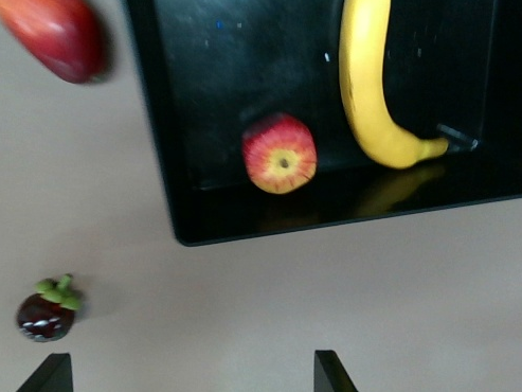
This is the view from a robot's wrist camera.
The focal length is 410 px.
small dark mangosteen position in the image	x=45, y=310
